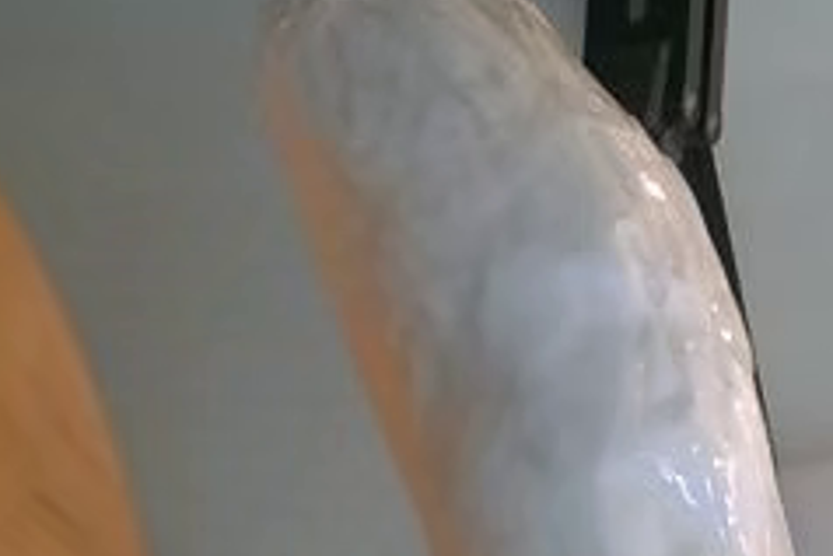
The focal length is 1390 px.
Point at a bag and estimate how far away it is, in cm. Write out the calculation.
Position in the image: (565, 484)
Opposite edges: (410, 492), (753, 372)
Size in pixels = sqrt((753 - 410)**2 + (492 - 372)**2) = 363 px
True size ~ 3.8 cm
Distance from the camera = focal length * true size / size in pixels = 1390 * 3.8 / 363 = 14.6 cm
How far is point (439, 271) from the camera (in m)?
0.144
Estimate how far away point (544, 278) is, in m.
0.140
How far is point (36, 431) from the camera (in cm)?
49.9
